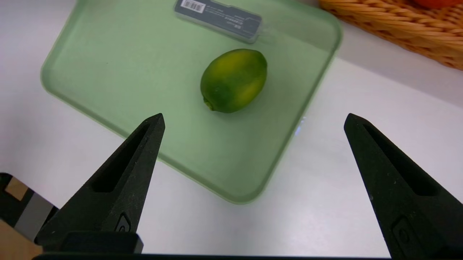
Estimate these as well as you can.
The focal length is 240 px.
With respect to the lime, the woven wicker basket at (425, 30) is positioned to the right in the frame.
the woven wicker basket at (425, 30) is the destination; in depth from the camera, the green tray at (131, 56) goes closer
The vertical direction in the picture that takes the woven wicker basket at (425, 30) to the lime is down.
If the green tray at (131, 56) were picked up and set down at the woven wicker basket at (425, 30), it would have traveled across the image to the right.
